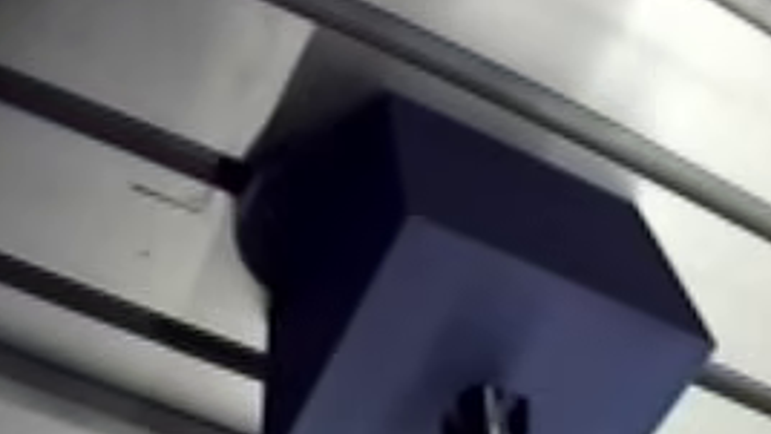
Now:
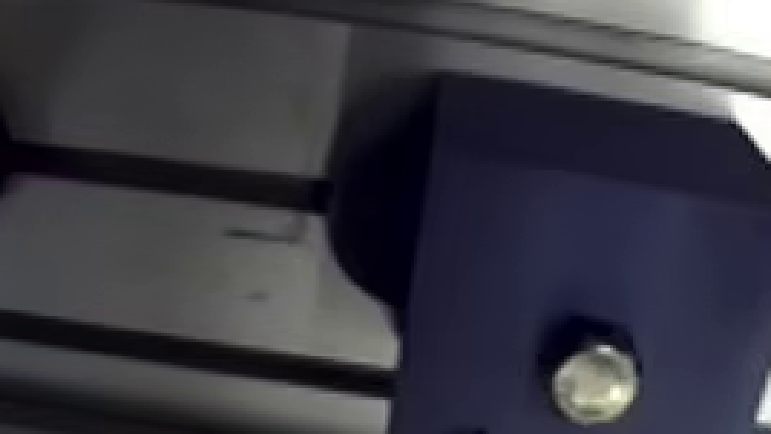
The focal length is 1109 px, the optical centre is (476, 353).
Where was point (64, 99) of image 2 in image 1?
[6, 14]
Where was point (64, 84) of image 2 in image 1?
[11, 0]
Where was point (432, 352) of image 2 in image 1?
[348, 379]
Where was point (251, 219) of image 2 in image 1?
[158, 179]
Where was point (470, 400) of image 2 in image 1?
[361, 418]
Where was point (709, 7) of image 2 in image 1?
[645, 98]
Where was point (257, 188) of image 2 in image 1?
[170, 149]
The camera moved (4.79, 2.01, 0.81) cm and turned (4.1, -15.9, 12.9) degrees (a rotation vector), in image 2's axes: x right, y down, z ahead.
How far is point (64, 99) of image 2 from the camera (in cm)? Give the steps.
Same point in image 1: (6, 14)
Lens distortion: too large to triangulate
Depth by eye ≈ 26.2 cm
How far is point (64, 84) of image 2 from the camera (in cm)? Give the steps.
Same point in image 1: (11, 0)
Lens distortion: too large to triangulate
Depth by eye ≈ 26.0 cm
